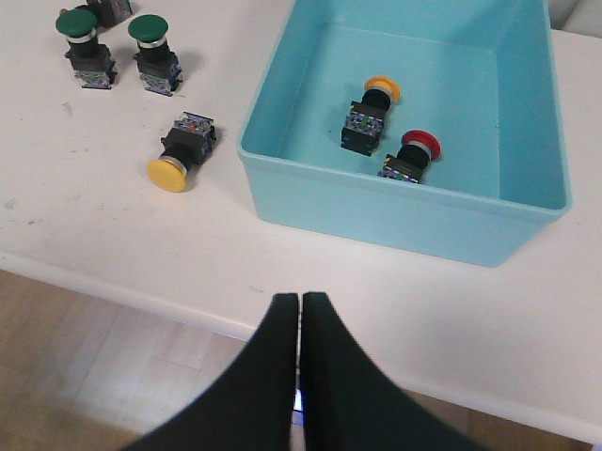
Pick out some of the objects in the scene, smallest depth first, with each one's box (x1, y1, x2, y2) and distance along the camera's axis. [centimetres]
- green push button switch: [55, 8, 97, 38]; 45.6 cm
- green push button switch: [128, 14, 168, 42]; 45.8 cm
- blue plastic bin: [240, 0, 570, 266]; 53.4 cm

